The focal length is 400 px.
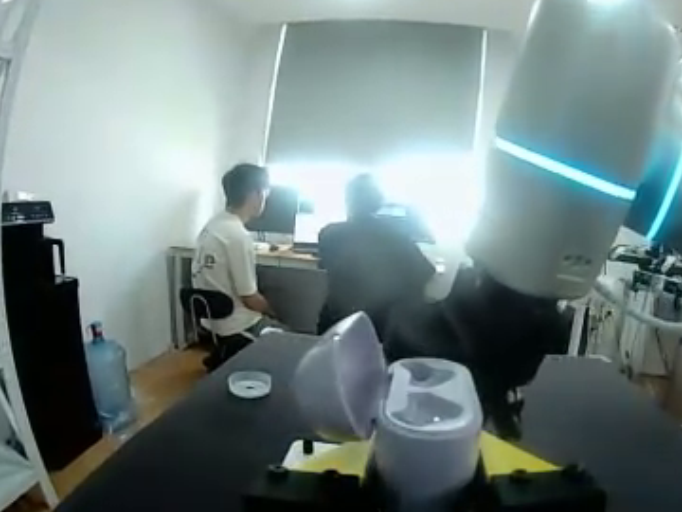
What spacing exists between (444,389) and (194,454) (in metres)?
0.356

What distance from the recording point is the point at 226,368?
1.923 feet

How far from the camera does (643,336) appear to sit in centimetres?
182.6

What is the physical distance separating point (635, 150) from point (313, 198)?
2826 mm

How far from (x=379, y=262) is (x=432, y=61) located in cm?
184.6

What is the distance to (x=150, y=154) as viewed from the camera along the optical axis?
85.94 inches

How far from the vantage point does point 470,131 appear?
2623 mm

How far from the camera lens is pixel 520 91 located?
19.1cm

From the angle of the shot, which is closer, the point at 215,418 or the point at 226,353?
the point at 215,418

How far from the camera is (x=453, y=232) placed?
8.858 feet

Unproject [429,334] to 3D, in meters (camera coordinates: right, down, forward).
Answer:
(0.058, 0.052, 0.257)

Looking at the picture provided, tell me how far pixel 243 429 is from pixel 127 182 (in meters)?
2.056

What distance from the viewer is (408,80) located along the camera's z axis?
2.702 meters

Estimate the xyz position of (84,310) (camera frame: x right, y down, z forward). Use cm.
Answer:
(-135.8, 24.3, 175.4)

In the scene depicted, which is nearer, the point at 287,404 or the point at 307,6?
the point at 287,404

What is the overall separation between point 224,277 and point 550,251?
5.636 ft

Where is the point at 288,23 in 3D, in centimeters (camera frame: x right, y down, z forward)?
(-51.7, -190.2, 289.0)

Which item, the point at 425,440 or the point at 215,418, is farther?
the point at 215,418

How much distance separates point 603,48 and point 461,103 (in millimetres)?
2758

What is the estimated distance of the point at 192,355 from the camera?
7.976 feet

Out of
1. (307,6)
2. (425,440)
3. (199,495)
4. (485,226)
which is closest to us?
(425,440)

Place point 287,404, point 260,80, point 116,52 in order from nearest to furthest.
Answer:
point 287,404
point 116,52
point 260,80

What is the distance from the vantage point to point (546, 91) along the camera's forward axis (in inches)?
6.86
